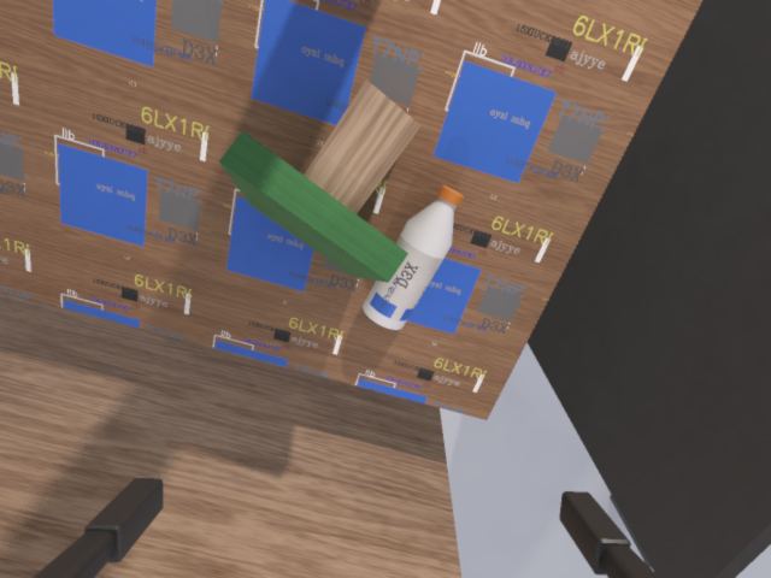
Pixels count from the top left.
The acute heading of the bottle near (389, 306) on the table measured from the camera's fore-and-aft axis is 22°.
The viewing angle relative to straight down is 24°.
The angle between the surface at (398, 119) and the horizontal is 0°.
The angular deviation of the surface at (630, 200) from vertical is 0°.
